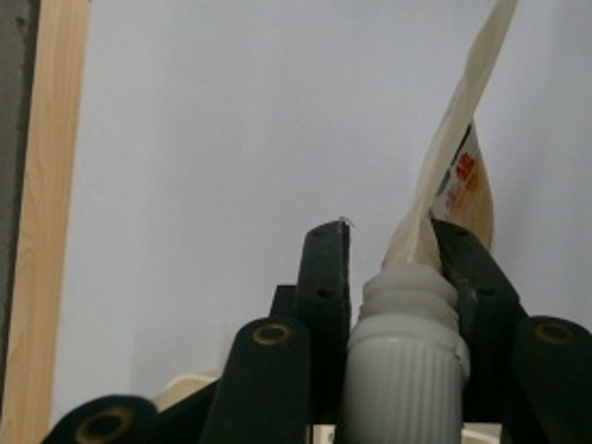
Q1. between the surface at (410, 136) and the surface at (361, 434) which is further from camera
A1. The surface at (410, 136) is the farther one.

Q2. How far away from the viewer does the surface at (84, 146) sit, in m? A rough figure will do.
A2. Estimated at 0.41 metres.

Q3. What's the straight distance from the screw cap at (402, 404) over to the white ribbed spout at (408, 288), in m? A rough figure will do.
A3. Around 0.02 metres, point to point.

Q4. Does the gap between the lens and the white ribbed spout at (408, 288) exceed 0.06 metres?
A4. Yep

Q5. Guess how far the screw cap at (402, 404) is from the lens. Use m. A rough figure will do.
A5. About 0.07 metres.

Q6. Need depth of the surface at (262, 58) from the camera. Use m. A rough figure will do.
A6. Roughly 0.35 metres.

